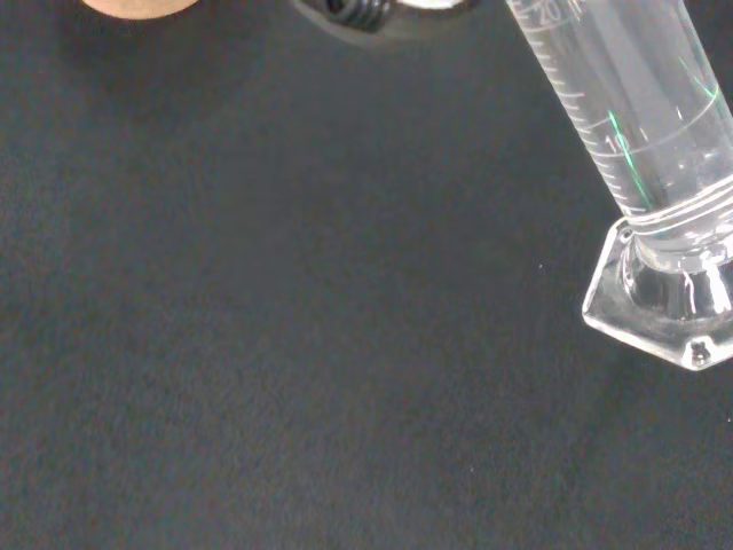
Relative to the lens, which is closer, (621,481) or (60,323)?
(621,481)

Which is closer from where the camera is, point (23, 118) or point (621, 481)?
point (621, 481)

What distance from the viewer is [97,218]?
27.7 centimetres

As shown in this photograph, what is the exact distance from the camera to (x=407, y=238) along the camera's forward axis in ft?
0.873

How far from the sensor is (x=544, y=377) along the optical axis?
0.257 m

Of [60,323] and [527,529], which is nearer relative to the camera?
[527,529]

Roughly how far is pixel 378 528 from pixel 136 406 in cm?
10.2

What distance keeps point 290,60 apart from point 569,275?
136 mm

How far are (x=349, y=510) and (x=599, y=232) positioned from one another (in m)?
0.138

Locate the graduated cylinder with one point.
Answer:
[641,127]

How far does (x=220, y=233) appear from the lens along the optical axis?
272 mm

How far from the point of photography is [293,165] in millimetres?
272

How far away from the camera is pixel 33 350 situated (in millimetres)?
274

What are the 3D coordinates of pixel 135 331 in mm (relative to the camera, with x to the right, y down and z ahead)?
(-90, 22, 272)

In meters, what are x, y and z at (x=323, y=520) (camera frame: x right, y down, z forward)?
(-0.017, 0.090, 0.259)

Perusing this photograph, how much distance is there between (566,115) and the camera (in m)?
0.266

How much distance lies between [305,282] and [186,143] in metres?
0.073

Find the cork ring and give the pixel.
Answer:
(143,8)

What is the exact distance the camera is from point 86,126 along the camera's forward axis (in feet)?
0.921
